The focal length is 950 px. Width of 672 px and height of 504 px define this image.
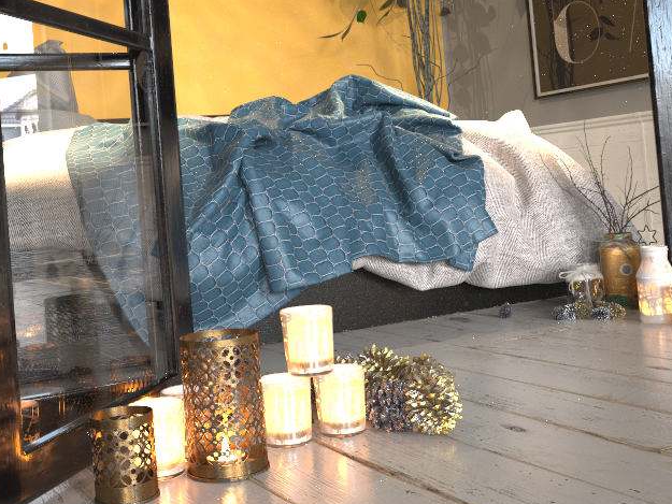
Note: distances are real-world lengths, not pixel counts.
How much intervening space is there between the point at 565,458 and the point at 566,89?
346cm

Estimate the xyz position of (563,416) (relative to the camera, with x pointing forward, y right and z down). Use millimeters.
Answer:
(1517, 349, 250)

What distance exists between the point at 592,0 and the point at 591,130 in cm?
59

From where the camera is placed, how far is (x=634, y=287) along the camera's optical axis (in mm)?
2530

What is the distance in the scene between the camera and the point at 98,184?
1.44 meters

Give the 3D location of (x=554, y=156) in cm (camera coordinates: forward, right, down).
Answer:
(281, 64, -28)

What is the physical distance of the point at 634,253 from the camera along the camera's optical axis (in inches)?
99.4

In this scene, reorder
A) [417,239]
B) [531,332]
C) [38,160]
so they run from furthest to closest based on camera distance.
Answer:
[417,239] > [531,332] > [38,160]

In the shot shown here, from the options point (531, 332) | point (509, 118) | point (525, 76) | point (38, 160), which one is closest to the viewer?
point (38, 160)

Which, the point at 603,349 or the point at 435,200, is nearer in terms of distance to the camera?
the point at 603,349

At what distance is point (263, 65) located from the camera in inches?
187

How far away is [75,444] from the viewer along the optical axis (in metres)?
1.33

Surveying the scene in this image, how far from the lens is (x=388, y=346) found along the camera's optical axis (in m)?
2.25

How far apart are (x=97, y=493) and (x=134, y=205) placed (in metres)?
0.50

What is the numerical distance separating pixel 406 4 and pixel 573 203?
231 centimetres

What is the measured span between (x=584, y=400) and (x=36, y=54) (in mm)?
1020

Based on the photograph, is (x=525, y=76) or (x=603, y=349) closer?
(x=603, y=349)

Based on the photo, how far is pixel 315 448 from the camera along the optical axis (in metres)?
1.43

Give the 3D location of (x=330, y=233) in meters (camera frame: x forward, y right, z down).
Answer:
(2.31, -0.01, -0.05)

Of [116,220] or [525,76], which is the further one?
[525,76]

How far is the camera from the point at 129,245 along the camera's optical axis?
60.5 inches

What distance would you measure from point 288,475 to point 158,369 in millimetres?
410

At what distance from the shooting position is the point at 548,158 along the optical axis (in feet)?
9.12
